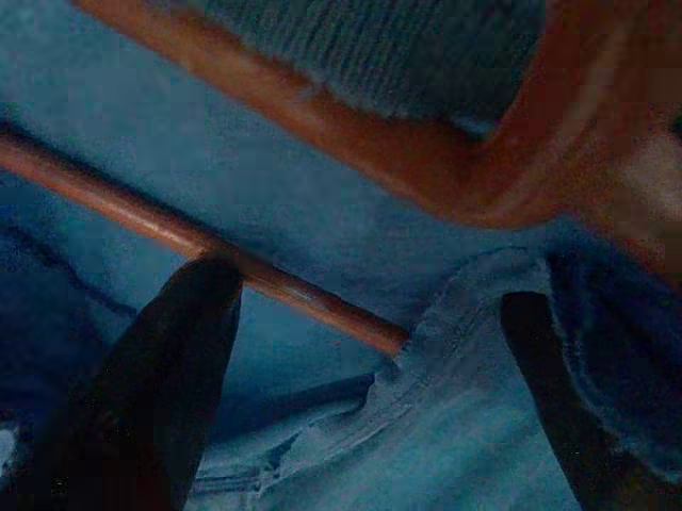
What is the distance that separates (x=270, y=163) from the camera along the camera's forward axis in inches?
3.45

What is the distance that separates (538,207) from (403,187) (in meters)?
0.02

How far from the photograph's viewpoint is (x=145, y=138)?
0.09m

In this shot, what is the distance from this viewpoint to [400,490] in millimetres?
140

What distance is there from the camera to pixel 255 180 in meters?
0.09

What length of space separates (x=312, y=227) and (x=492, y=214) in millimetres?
45

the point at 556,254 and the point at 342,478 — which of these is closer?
the point at 556,254

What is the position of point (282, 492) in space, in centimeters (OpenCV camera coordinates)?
(-2.2, 8.3, 15.1)

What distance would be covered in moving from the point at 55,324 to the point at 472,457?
12.1 centimetres

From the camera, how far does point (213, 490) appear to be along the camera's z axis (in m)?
0.15

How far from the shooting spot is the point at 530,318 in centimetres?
8.2

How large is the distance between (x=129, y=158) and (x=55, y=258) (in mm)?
41

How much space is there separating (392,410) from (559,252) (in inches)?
2.74

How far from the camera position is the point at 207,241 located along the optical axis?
0.10 meters

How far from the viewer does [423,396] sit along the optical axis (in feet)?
0.39

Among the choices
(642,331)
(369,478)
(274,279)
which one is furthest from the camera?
(369,478)

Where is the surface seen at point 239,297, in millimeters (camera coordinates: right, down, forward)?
(-22, 9, 90)

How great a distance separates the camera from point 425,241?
0.09 metres

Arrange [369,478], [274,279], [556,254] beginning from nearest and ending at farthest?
1. [556,254]
2. [274,279]
3. [369,478]

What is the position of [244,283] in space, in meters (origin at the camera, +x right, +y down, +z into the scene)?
(-0.024, 0.007, 0.105)

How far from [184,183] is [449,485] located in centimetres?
11.6

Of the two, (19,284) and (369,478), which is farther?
(369,478)
